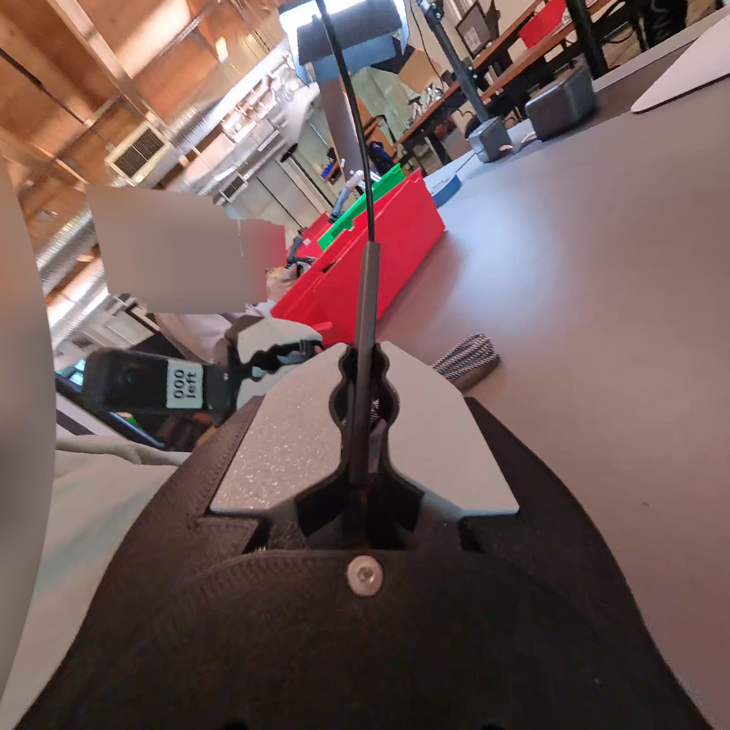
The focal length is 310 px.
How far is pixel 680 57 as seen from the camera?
1.211ft

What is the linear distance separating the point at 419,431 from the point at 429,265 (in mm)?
430

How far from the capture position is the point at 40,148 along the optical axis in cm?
333.0

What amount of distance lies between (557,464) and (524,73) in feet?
8.041

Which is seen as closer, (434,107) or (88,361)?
(88,361)

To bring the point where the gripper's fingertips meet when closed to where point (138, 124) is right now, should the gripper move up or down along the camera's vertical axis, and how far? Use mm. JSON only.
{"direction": "up", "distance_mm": 3225}

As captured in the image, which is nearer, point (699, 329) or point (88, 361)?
point (699, 329)

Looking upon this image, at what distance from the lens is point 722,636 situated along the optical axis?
0.298 ft

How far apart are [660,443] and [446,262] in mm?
347

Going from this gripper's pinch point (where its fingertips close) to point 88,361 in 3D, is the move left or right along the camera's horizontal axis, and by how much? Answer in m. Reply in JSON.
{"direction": "left", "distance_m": 0.184}

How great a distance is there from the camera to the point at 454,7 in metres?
4.314

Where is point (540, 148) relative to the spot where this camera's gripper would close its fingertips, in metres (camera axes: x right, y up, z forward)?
(0.278, 0.334, 0.339)

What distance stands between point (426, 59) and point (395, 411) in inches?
122.39

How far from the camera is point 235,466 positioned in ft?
0.237

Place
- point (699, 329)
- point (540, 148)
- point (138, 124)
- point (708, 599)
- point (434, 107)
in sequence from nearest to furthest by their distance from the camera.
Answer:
point (708, 599) → point (699, 329) → point (540, 148) → point (434, 107) → point (138, 124)

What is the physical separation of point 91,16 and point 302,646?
501.3cm

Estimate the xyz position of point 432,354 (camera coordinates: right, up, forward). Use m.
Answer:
(0.066, 0.010, 0.298)

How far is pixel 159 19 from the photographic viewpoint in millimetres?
3410

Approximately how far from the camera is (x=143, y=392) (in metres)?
0.227

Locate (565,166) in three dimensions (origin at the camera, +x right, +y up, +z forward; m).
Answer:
(0.247, 0.244, 0.377)

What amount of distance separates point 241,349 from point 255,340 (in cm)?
2.1

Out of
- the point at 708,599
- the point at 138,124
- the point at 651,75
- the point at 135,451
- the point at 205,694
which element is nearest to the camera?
the point at 205,694

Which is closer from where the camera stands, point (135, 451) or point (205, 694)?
point (205, 694)

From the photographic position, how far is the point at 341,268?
0.406 meters

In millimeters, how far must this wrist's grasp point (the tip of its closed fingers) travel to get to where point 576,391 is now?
125

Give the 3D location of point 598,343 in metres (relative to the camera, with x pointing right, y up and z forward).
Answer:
(0.140, 0.013, 0.184)

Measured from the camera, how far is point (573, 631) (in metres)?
0.044
